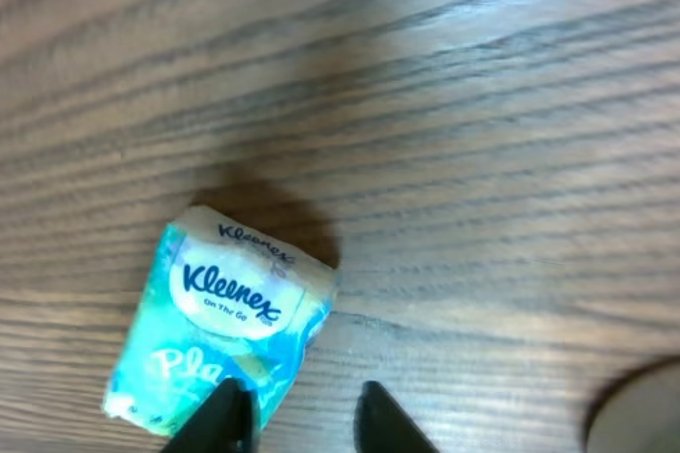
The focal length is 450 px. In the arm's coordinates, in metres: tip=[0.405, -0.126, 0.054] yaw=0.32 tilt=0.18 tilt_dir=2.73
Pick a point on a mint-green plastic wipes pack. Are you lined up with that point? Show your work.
Mint-green plastic wipes pack: pixel (238, 296)
Spot straight below the gripper: (310, 334)
Offset right in the picture ~ -0.018 m
Offset up in the picture ~ 0.012 m
Picture right, in the arm's axes = (cos(yaw), sin(yaw)) = (cos(0.32), sin(0.32)) = (0.949, 0.315)
Picture up, in the arm's axes = (-sin(yaw), cos(yaw)) = (-0.315, 0.949)
Move = offset right * picture right + offset up * picture up = -0.018 * (0.949, 0.315) + 0.012 * (-0.315, 0.949) = (-0.021, 0.006) m
Target = tip + move = (0.405, -0.126) + (-0.021, 0.006) = (0.384, -0.120) m
Distance to move = sqrt((-0.021)**2 + 0.006**2) = 0.022 m
Lined up (within 0.02 m)? 0.022 >= 0.02, so no
